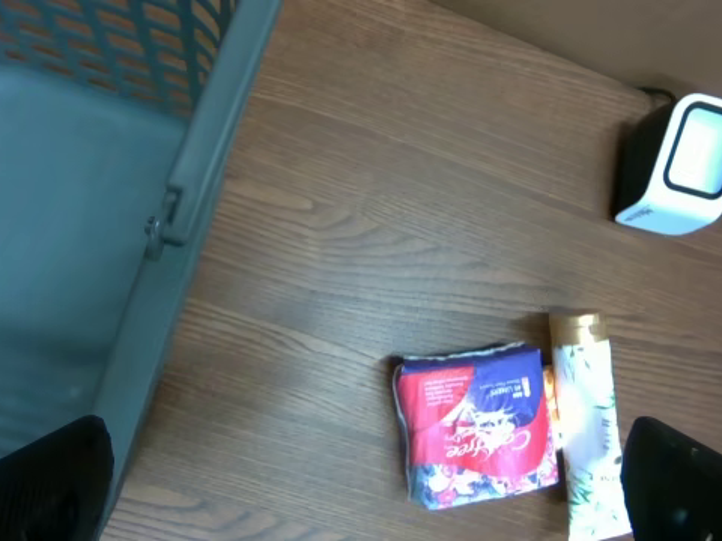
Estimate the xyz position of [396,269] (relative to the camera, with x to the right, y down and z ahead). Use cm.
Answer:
(3.4, -0.1, 47.7)

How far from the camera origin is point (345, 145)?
484 mm

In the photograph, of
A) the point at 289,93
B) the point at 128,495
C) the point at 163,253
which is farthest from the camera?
the point at 289,93

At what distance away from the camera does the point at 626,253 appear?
52.7 centimetres

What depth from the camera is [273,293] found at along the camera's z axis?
1.481ft

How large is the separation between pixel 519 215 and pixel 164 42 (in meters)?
0.362

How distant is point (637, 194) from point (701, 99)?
0.330ft

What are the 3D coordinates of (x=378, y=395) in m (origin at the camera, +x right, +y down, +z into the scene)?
(0.016, 0.117, 0.457)

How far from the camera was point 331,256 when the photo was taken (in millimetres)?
467

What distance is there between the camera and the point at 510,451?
16.26 inches

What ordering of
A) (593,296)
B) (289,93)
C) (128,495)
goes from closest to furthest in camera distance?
1. (128,495)
2. (289,93)
3. (593,296)

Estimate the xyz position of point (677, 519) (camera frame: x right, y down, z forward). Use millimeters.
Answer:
(52, 41, 79)

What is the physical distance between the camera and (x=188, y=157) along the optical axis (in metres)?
0.177

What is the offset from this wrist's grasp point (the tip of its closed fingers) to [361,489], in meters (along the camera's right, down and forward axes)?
(0.002, 0.166, 0.348)

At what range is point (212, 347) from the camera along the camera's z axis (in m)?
0.435

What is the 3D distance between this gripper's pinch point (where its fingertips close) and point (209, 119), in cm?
13.5

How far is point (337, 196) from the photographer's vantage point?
0.475 metres

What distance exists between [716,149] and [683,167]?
36 millimetres

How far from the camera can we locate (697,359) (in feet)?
1.728

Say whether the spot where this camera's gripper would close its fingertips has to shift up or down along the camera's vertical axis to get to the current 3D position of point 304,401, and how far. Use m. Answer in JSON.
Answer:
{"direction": "down", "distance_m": 0.086}

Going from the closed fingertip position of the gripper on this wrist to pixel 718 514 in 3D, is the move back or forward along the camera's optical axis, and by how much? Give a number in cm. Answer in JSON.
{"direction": "back", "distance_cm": 2.7}

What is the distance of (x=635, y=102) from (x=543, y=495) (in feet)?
1.442

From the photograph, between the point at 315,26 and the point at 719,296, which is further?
the point at 719,296

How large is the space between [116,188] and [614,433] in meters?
0.477

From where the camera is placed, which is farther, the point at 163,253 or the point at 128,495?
the point at 128,495

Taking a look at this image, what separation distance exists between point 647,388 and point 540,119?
308 mm

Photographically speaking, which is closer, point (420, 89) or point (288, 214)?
point (288, 214)
